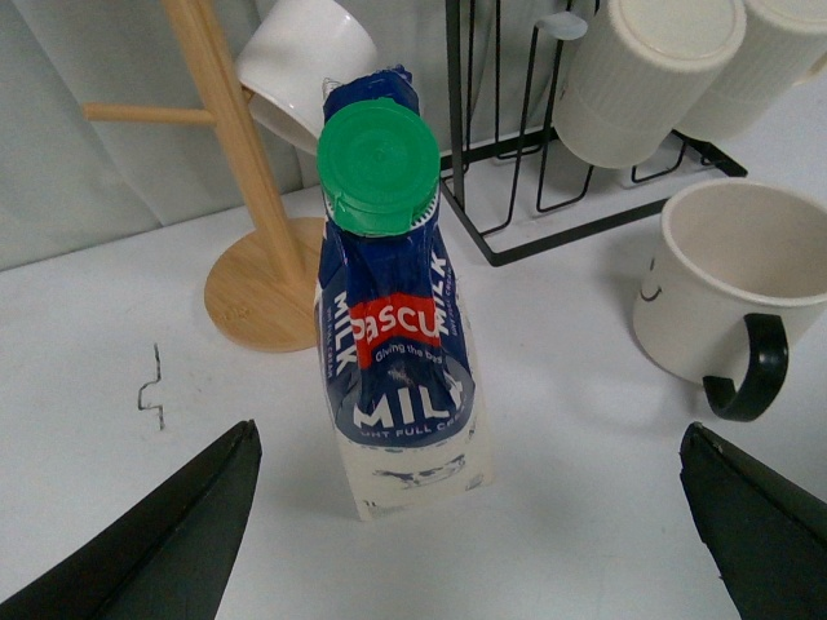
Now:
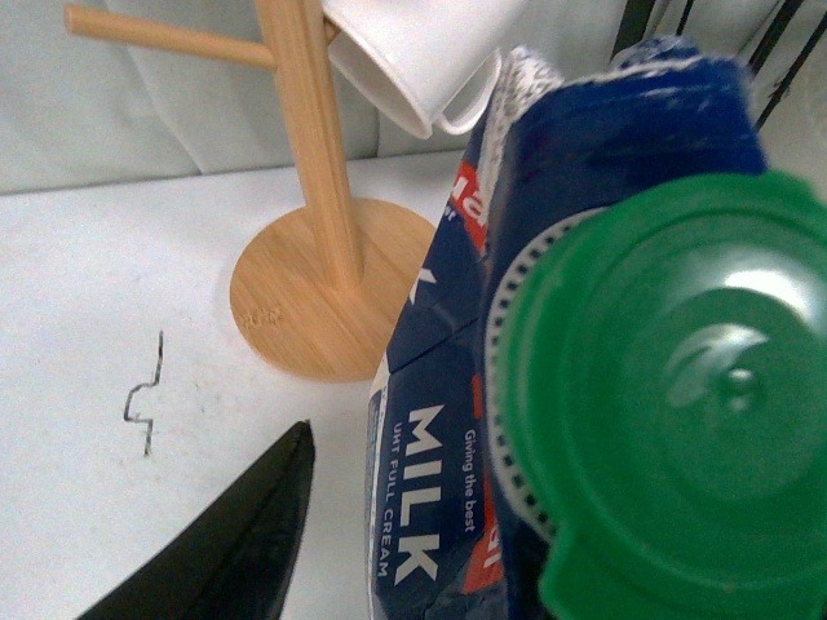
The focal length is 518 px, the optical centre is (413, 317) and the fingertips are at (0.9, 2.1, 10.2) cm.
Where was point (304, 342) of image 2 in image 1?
[269, 325]
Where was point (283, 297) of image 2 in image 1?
[247, 298]
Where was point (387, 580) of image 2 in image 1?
[332, 377]
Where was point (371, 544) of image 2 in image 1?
[323, 372]
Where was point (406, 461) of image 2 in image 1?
[335, 321]
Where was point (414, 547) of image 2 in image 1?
[344, 355]
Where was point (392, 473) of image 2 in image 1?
[329, 331]
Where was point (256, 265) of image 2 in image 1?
[221, 280]
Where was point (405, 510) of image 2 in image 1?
[337, 342]
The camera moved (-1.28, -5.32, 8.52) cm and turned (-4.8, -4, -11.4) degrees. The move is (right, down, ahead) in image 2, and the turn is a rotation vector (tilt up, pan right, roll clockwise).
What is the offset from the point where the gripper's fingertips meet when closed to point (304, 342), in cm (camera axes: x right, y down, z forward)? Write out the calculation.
In image 1: (269, 325)
Lens distortion: small
With the camera's turn undone = (269, 325) rotated by (4.8, 4, 11.4) degrees = (312, 257)
Shift in y = 257 - 342 = -85 px
Pixels from centre = 257 - 317 = -60 px
Depth = (focal length * move down - pixels from centre * move ahead) / shift = (518 * (-5.32) - (-60) * 8.52) / (-85) = (-2755.76 - (-511.2)) / (-85) = -2244.56 / (-85) = 26.4 cm
Right of the camera = (x - centre x) * depth / focal length = (304 - 413) * 26.4 / 518 = -5.6 cm
Down from the camera = (y - centre y) * depth / focal length = (342 - 317) * 26.4 / 518 = 1.3 cm
From the fingertips = (right, down, depth) - fingertips = (-5.6, 1.3, 26.4) - (0.9, 2.1, 10.2) = (-6.5, -0.8, 16.2) cm
If I closed now, would that point be between the fingertips? no
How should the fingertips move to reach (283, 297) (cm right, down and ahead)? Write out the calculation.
In image 1: (247, 298)
Lens distortion: small
With the camera's turn undone = (247, 298) rotated by (4.8, 4, 11.4) degrees = (296, 227)
Shift in y = 227 - 297 = -70 px
Pixels from centre = 227 - 317 = -90 px
Depth = (focal length * move down - pixels from centre * move ahead) / shift = (518 * (-5.32) - (-90) * 8.52) / (-70) = (-2755.76 - (-766.8)) / (-70) = -1988.96 / (-70) = 28.4 cm
Right of the camera = (x - centre x) * depth / focal length = (283 - 413) * 28.4 / 518 = -7.1 cm
Down from the camera = (y - centre y) * depth / focal length = (297 - 317) * 28.4 / 518 = -1.1 cm
From the fingertips = (right, down, depth) - fingertips = (-7.1, -1.1, 28.4) - (0.9, 2.1, 10.2) = (-8.0, -3.2, 18.2) cm
If I closed now, would that point be between the fingertips? no
